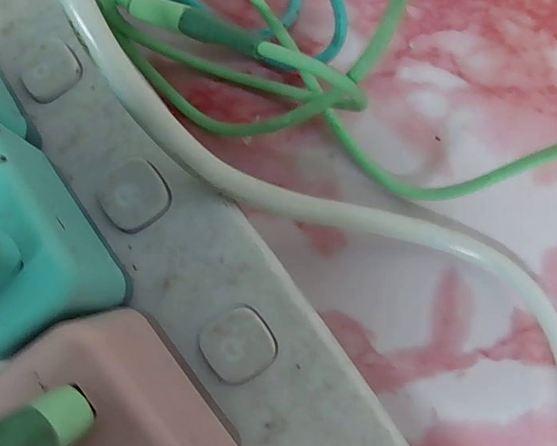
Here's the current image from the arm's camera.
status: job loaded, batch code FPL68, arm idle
Checking: how far is the point at pixel (117,433) from my camera right now? [inches]
Answer:
2.8
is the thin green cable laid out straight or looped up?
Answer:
It's looped over itself, with one end trailing off to the right.
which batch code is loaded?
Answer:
FPL68
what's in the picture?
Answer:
A close-up of a grey-white strip with rounded square buttons, teal and pink blocks beside it, and white and green cables on a pink-and-white marbled surface.
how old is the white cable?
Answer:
Can't tell from the photo.
